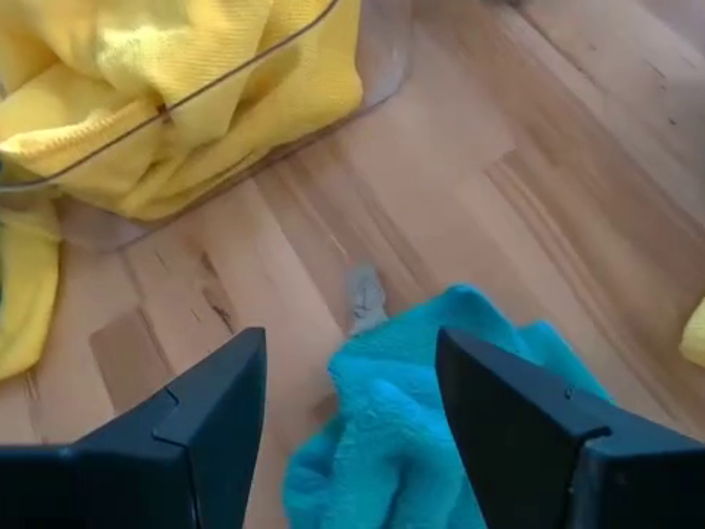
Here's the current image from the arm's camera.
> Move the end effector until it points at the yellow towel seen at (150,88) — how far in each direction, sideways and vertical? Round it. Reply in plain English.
Adjust 0.08 metres left and 0.06 metres up.
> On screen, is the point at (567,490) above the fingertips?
No.
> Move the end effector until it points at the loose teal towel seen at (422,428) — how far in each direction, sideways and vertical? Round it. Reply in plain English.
Adjust 0.04 metres right and 0.08 metres down.
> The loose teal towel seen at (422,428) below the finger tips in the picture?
Yes.
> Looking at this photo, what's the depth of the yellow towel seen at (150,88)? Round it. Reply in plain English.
0.21 metres, roughly.
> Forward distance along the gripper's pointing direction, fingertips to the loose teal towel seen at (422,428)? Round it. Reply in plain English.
Around 0.06 metres to go.
